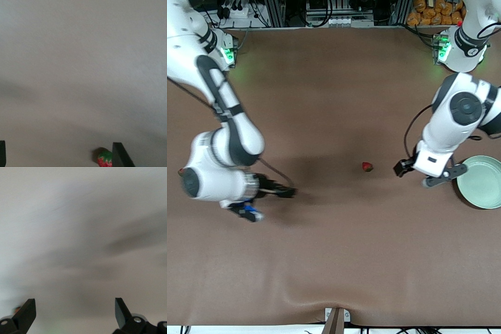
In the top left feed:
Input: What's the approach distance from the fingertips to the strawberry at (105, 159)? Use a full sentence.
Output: Along where the gripper points, the separation between its tips and the strawberry at (105, 159) is 14.8 cm.
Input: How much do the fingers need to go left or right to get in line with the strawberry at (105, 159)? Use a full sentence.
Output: The side offset from the fingertips to the strawberry at (105, 159) works out to 7.1 cm to the right.
